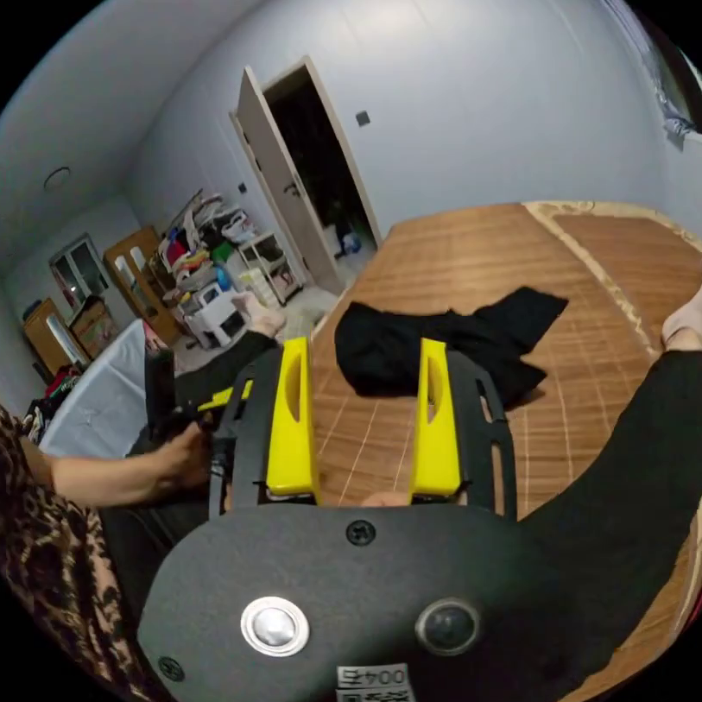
Let me know the depth of the point at (257, 220). Report lengths in m. No need to be exact. Number only. -> 2.9
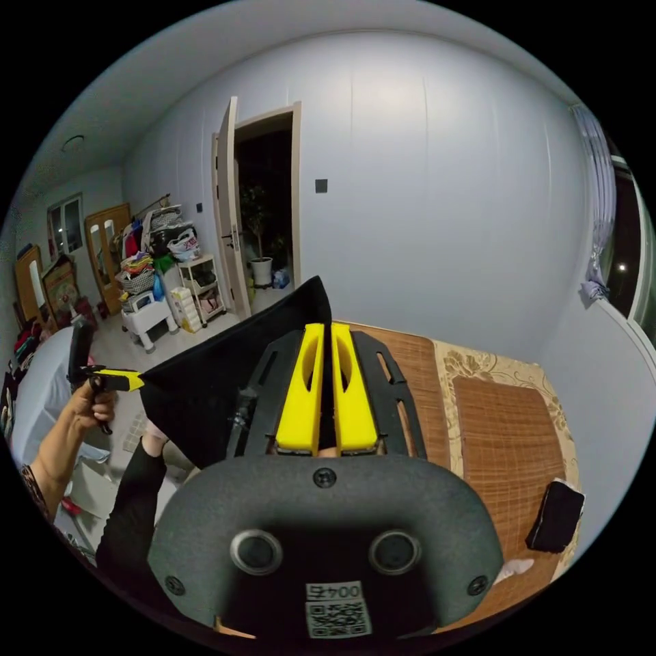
Let me know the depth of the point at (175, 303). Report lengths in m. No need to be exact. Number only. -> 2.2
